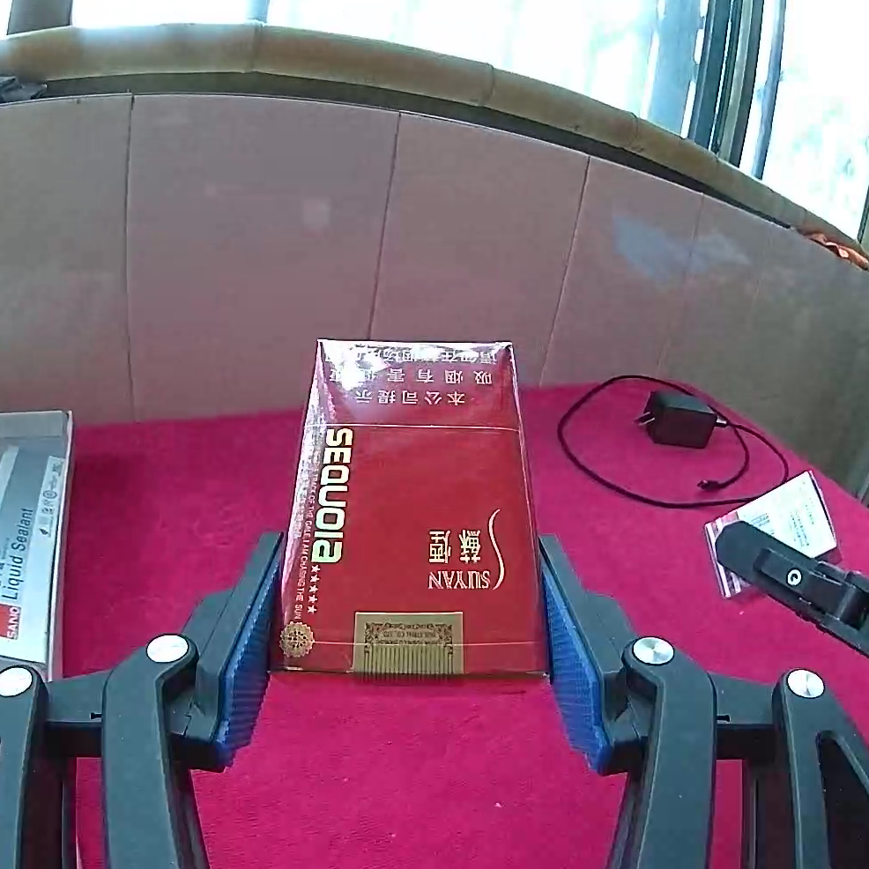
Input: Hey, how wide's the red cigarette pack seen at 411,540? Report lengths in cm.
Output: 4.9 centimetres
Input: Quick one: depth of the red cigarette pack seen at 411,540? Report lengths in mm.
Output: 104 millimetres
